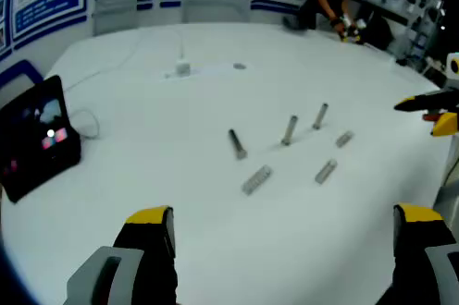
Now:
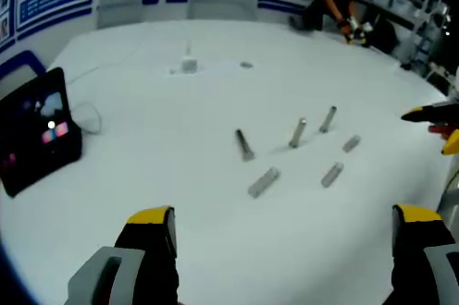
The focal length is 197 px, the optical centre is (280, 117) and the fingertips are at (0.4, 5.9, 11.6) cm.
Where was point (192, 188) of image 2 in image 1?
[188, 187]
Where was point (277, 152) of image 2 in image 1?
[269, 150]
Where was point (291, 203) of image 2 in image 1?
[284, 200]
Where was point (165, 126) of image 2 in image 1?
[161, 128]
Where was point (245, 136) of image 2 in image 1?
[238, 135]
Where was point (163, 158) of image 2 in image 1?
[159, 160]
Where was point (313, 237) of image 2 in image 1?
[308, 233]
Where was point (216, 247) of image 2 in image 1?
[211, 245]
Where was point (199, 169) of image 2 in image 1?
[194, 169]
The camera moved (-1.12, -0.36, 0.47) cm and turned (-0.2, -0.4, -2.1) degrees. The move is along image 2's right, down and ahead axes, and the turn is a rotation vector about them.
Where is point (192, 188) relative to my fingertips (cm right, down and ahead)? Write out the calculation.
Same point in image 1: (188, 187)
Lens distortion: too large to triangulate
Depth by eye ≈ 22.6 cm
Right of the camera ≈ -11.4 cm
Down from the camera ≈ 9.2 cm
Offset = (right, down, depth) - fingertips = (-11.4, 9.2, 22.6) - (0.4, 5.9, 11.6) = (-11.8, 3.3, 11.0) cm
Between the fingers? no
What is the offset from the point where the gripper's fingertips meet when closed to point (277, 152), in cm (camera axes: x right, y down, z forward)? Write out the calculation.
Same point in image 1: (269, 150)
Lens distortion: small
Without the rotation = (269, 150) rotated by (0.2, 0.4, 2.1) degrees = (269, 149)
Disparity in x = 269 - 277 = -8 px, too small to triangulate
Depth by eye ≈ 31.9 cm
Right of the camera = (x - centre x) · depth / focal length = (277 - 280) · 31.9 / 197 = -0.5 cm
Down from the camera = (y - centre y) · depth / focal length = (152 - 117) · 31.9 / 197 = 5.7 cm
Offset = (right, down, depth) - fingertips = (-0.5, 5.7, 31.9) - (0.4, 5.9, 11.6) = (-0.9, -0.2, 20.3) cm
Between the fingers? no
